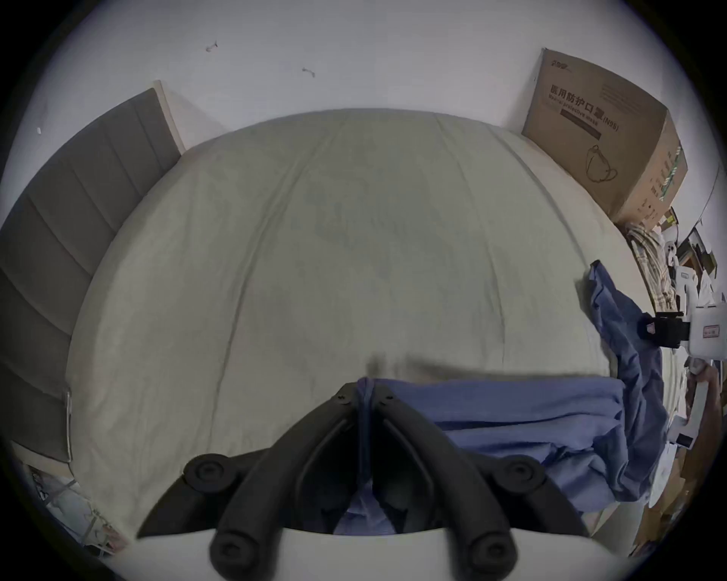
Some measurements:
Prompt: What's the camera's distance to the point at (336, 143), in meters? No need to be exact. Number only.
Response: 0.39

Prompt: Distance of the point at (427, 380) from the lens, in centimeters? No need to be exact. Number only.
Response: 16

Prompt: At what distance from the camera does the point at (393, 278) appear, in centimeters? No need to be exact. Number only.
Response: 21

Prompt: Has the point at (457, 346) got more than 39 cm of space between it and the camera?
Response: no

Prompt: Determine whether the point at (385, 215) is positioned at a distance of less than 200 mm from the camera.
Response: no

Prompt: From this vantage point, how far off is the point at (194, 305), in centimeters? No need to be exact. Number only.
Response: 20

